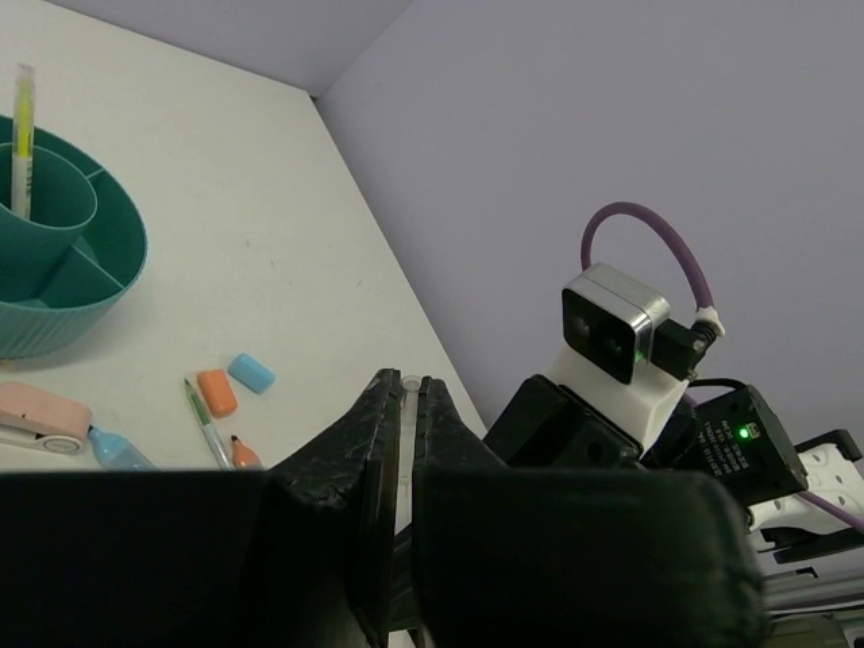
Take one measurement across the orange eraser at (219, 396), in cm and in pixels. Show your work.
Physical span ≈ 4.4 cm
Edges: (208, 370), (227, 415)
Apparent span = sqrt((227 - 208)^2 + (415 - 370)^2) = 49 px
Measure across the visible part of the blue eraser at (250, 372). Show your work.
Physical span ≈ 4.2 cm
Edges: (232, 360), (269, 386)
Apparent span = sqrt((269 - 232)^2 + (386 - 360)^2) = 45 px
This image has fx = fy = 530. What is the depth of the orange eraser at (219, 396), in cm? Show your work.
Distance from the camera = focal length * physical span / apparent span = 530 * 4.4 / 49 = 47.6 cm
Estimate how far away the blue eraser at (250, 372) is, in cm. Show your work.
Distance from the camera = focal length * physical span / apparent span = 530 * 4.2 / 45 = 49.5 cm
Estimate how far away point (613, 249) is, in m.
0.74
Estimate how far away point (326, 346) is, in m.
0.63
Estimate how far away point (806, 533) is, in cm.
46.5
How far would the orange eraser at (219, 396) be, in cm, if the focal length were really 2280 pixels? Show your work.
Distance from the camera = focal length * physical span / apparent span = 2280 * 4.4 / 49 = 204.7 cm
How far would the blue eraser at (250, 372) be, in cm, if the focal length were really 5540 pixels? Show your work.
Distance from the camera = focal length * physical span / apparent span = 5540 * 4.2 / 45 = 517.1 cm
